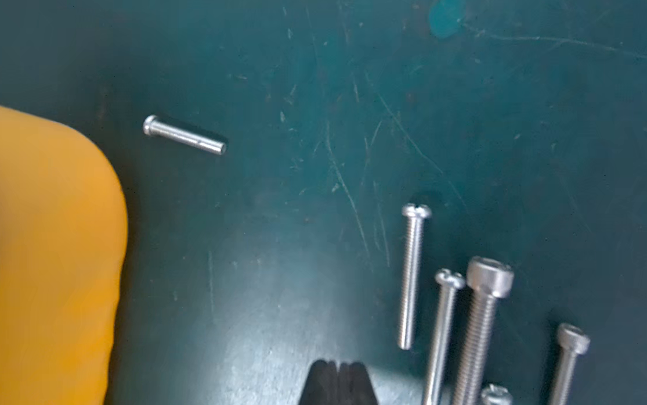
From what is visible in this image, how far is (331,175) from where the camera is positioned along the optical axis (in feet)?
0.46

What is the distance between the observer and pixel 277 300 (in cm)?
14.4

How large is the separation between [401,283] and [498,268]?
0.100 ft

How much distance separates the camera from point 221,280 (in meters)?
0.15

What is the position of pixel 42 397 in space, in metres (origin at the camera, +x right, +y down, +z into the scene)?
(-0.078, 0.050, 0.113)

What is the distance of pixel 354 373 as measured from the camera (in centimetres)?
9.1

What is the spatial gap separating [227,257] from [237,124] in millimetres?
47

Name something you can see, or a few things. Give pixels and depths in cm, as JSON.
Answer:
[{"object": "lone screw", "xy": [183, 135], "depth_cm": 15.0}]

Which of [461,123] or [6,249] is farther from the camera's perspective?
[461,123]

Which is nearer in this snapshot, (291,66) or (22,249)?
(22,249)

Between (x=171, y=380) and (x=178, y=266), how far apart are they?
0.04 metres

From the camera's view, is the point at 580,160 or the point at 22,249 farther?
the point at 580,160

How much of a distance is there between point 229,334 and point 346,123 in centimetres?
8.4

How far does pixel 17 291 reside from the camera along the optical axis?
9.7 centimetres

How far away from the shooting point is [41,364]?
11.0 cm

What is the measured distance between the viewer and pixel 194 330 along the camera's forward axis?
5.93 inches

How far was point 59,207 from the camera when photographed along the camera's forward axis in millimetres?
110

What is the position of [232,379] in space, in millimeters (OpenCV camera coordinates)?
(-33, 59, 147)
